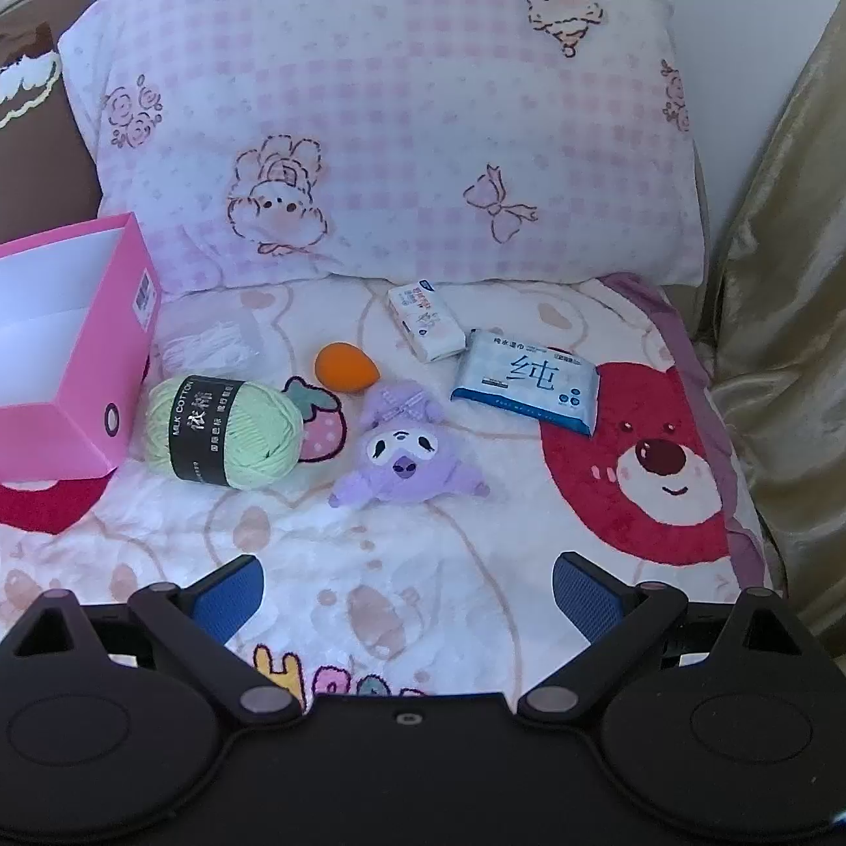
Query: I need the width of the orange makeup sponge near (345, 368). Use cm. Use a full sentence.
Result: The breadth of the orange makeup sponge near (345, 368) is about 4.7 centimeters.
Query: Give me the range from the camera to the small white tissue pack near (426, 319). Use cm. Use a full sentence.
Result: Relative to the camera, the small white tissue pack near (426, 319) sits at a depth of 41.2 centimeters.
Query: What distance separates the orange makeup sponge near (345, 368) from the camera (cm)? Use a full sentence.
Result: From the viewpoint of this photo, the orange makeup sponge near (345, 368) is 37.0 centimeters away.
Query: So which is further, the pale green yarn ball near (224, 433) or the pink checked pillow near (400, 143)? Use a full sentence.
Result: Of the two, the pale green yarn ball near (224, 433) and the pink checked pillow near (400, 143), the farther is the pink checked pillow.
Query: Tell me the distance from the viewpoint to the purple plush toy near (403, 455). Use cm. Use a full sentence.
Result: The purple plush toy near (403, 455) sits 33.1 centimeters from the camera.
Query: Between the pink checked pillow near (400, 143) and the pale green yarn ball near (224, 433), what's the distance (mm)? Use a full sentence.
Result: The distance of the pink checked pillow near (400, 143) from the pale green yarn ball near (224, 433) is about 297 millimeters.
